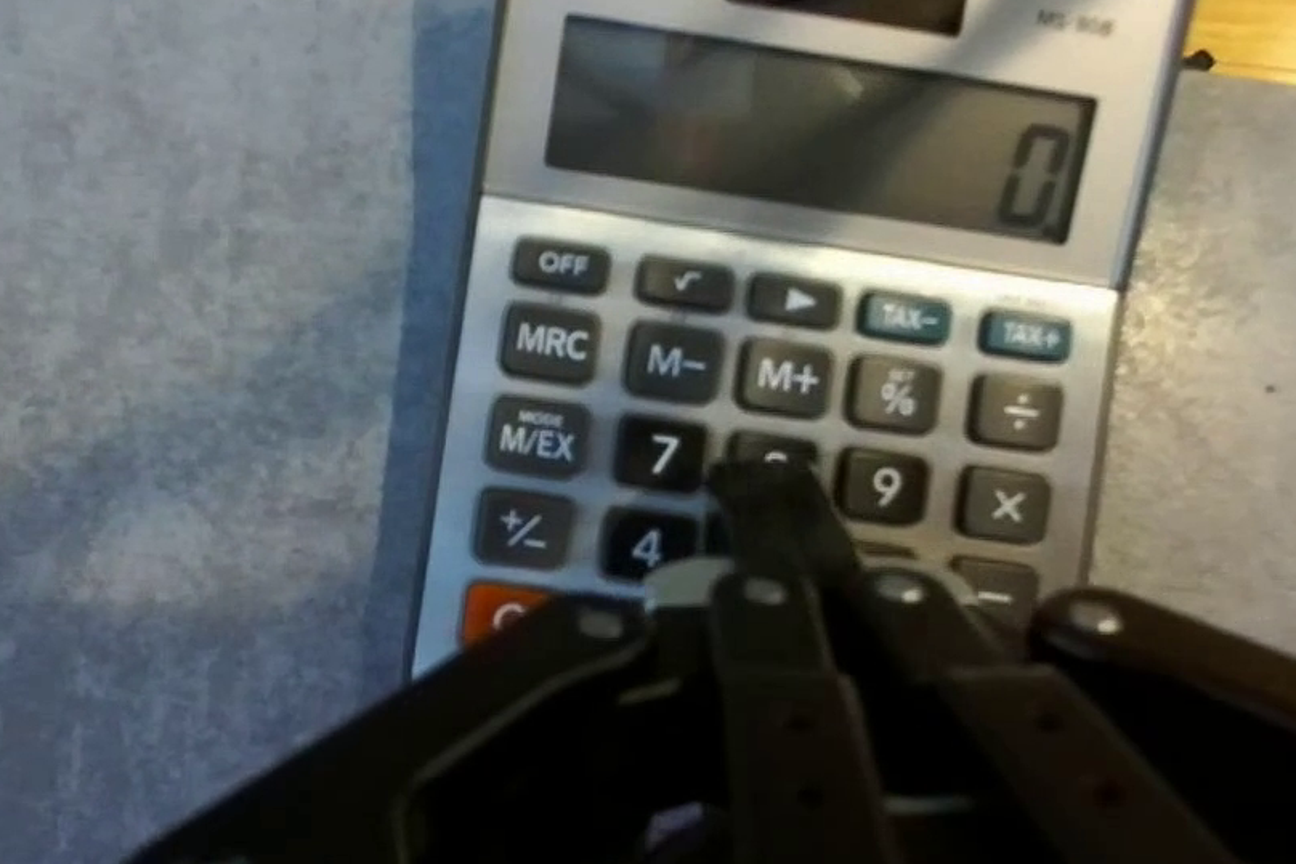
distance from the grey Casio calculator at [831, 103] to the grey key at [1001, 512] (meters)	0.067
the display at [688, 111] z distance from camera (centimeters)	17.8
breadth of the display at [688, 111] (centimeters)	2.2
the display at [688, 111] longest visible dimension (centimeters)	8.1
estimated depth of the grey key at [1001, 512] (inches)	7.1
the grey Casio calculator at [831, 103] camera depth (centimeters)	17.8
